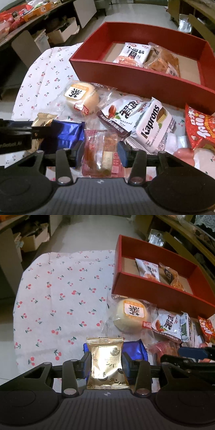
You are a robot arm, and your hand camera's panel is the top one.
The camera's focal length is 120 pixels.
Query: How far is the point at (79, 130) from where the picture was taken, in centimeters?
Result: around 19.2 cm
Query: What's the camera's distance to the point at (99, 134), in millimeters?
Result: around 135 mm
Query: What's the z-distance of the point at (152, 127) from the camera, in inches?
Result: around 6.4 in
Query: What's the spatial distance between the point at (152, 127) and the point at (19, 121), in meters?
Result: around 0.213 m
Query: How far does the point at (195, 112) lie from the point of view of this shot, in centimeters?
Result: around 17.0 cm
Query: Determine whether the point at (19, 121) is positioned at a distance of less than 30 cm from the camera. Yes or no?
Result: yes
